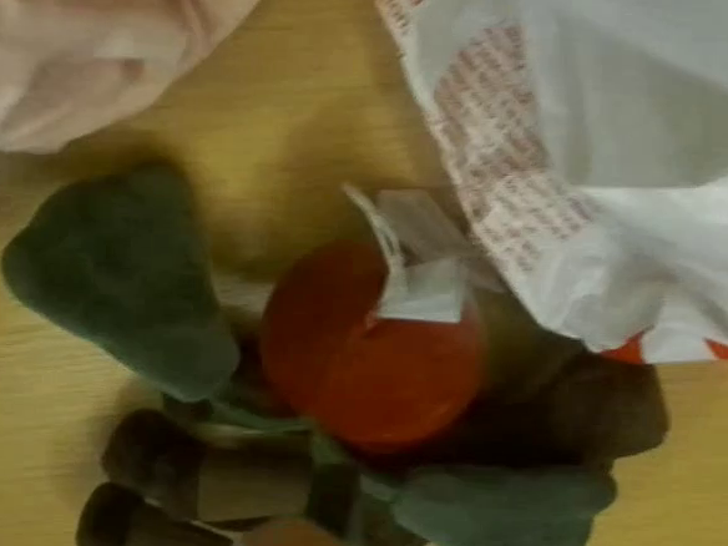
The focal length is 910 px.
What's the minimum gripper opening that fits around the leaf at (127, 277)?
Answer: approx. 52 mm
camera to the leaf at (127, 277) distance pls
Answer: approx. 280 mm
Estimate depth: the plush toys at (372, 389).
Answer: approx. 285 mm
